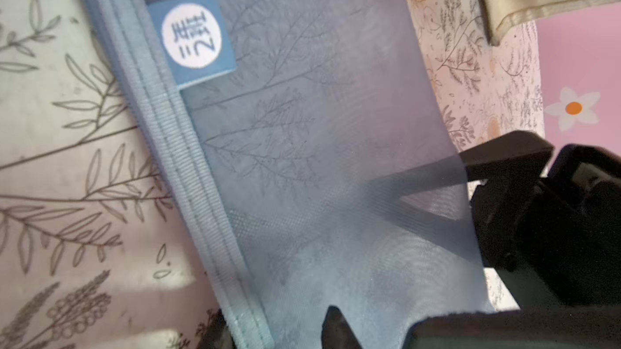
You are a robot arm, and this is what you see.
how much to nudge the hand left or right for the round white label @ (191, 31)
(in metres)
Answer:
left: 0.026 m
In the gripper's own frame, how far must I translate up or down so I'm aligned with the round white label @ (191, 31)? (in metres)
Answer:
up: 0.078 m
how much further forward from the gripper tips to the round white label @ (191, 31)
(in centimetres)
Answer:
2.8 cm
